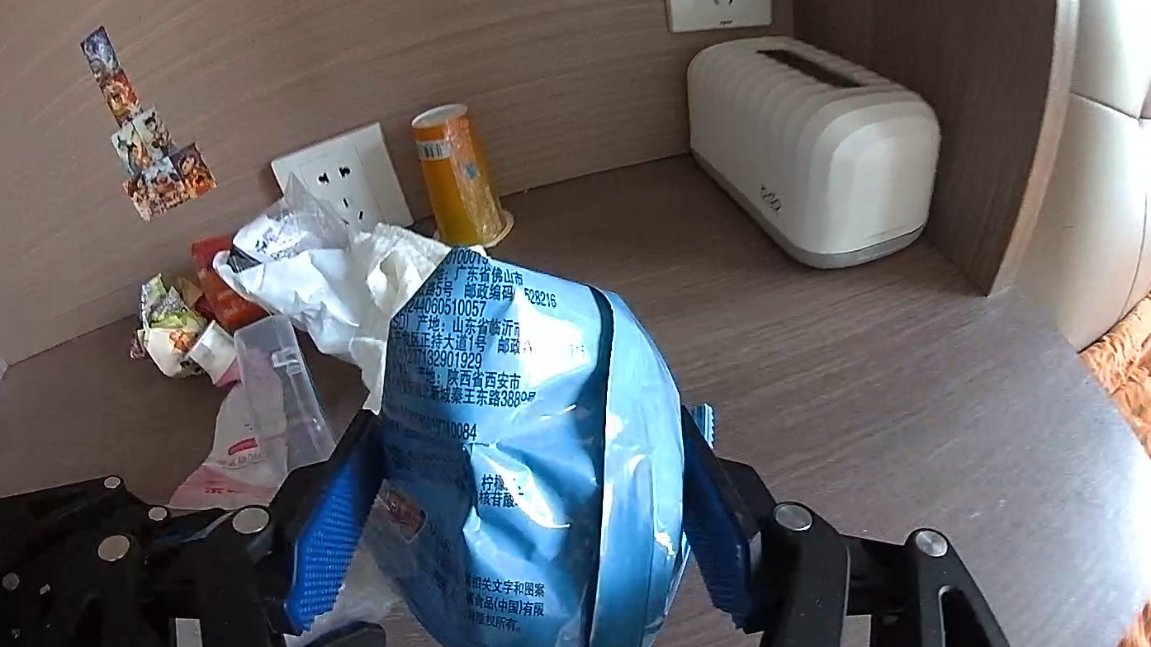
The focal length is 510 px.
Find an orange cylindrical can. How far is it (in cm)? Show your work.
Location: (461, 193)
Edges: (428, 190), (486, 167)
Apparent size = √((486 - 428)² + (190 - 167)²) = 62 px
Real size ≈ 4.0 cm
Depth = focal length × real size / apparent size = 510 × 4.0 / 62 = 32.9 cm
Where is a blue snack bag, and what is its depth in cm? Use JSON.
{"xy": [525, 525], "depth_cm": 7.6}
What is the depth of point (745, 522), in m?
0.072
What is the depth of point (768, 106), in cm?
24.3
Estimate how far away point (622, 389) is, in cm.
8.7
